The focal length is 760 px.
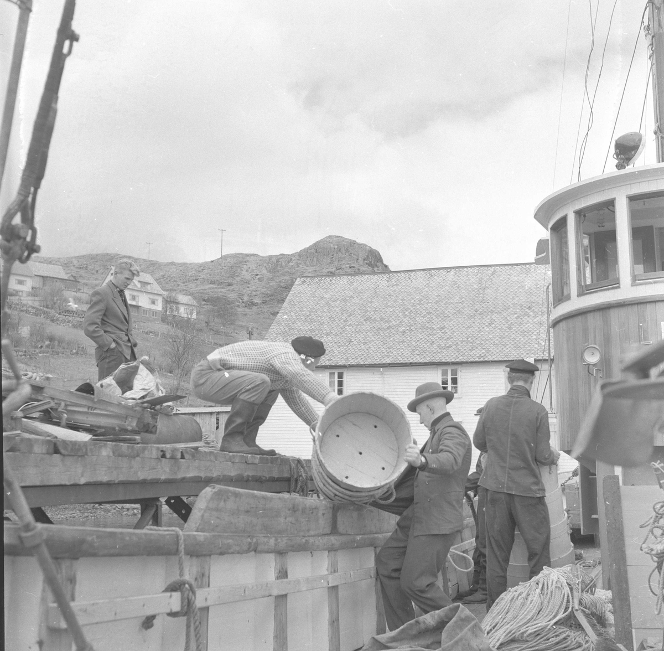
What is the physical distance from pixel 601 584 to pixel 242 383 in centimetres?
394

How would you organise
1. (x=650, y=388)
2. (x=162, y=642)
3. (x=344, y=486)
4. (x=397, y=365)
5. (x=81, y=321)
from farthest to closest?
1. (x=81, y=321)
2. (x=397, y=365)
3. (x=344, y=486)
4. (x=162, y=642)
5. (x=650, y=388)

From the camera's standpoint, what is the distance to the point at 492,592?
596cm

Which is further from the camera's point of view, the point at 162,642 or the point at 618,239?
the point at 618,239

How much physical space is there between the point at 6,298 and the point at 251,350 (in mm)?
3582

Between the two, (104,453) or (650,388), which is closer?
(650,388)

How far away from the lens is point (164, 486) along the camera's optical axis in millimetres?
4375

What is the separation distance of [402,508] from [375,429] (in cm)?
64

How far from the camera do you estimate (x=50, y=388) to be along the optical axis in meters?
3.98

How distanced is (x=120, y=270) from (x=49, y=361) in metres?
27.6

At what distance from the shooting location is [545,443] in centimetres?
620

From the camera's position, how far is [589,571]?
7148 mm

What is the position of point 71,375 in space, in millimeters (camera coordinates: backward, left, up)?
(-28797, 9910, -1902)

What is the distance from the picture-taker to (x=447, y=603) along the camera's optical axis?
4891 mm

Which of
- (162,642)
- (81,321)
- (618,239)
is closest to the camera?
(162,642)

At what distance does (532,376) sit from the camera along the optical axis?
635 centimetres

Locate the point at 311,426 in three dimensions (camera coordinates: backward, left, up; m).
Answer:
(-5.22, 0.14, -0.70)

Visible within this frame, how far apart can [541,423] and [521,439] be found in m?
0.24

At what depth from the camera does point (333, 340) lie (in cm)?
3372

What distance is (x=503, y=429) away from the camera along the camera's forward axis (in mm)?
6266

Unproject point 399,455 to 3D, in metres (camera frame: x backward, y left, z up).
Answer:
(-4.95, -0.44, -0.85)

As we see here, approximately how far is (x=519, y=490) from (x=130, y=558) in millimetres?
3765

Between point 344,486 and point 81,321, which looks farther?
point 81,321
